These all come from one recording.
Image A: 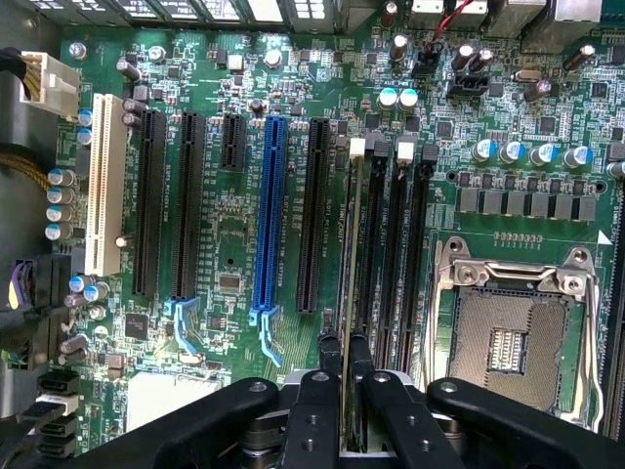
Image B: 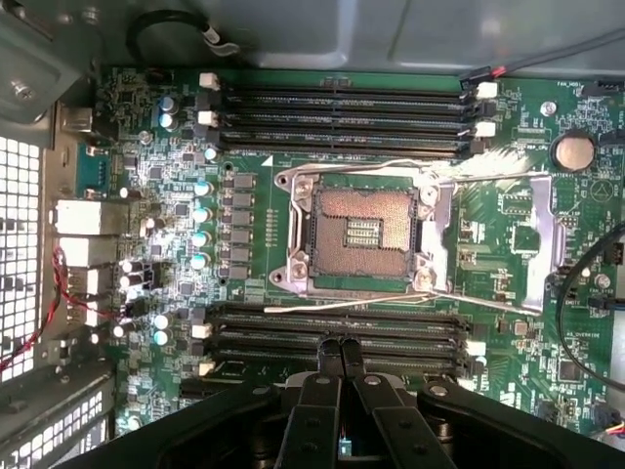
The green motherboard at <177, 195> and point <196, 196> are 1.2 cm apart.
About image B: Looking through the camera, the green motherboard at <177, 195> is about 22.4 cm away.
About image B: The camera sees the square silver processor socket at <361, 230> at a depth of 21.7 cm.
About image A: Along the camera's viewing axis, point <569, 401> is 17.7 cm out.
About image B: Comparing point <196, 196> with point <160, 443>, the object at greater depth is point <196, 196>.
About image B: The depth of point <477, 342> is 19.9 cm.
